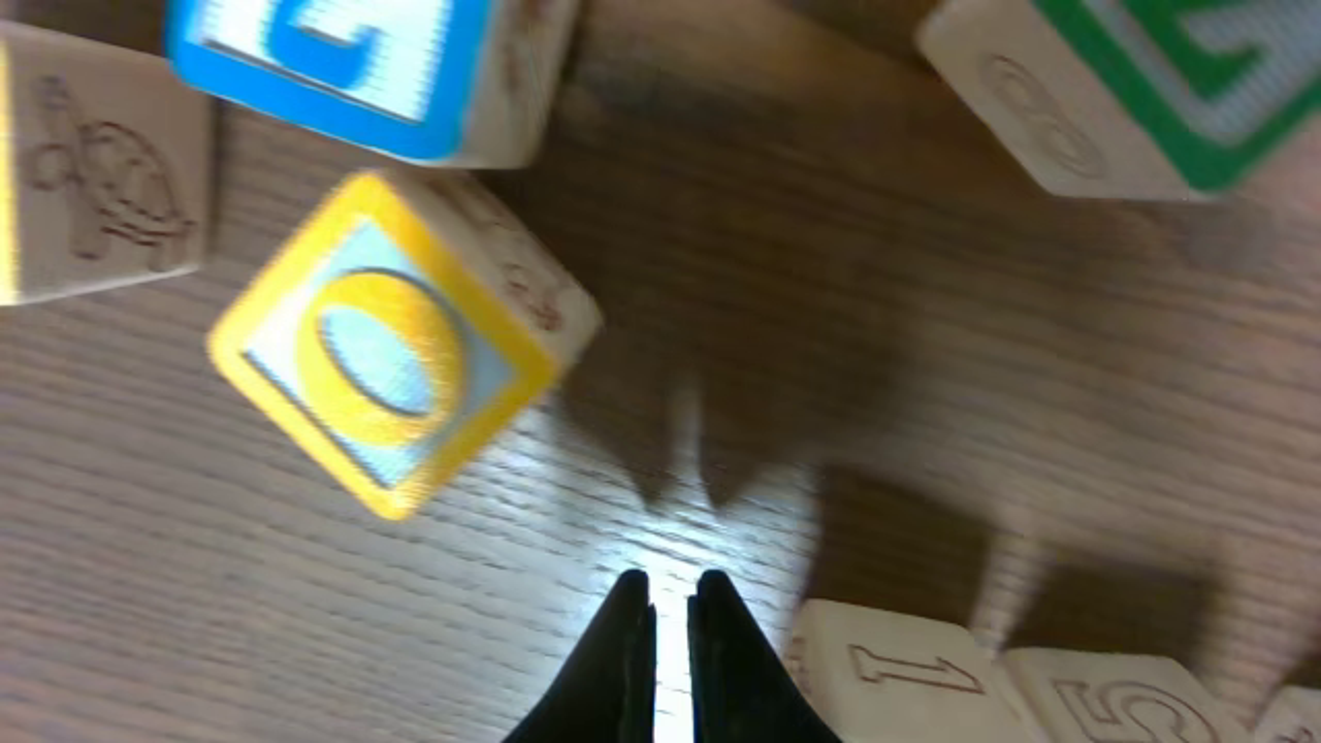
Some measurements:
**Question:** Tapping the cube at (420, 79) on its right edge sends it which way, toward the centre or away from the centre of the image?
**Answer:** away from the centre

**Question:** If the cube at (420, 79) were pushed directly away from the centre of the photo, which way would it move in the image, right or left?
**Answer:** left

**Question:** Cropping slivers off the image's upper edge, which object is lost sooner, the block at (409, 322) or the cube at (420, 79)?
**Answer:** the cube

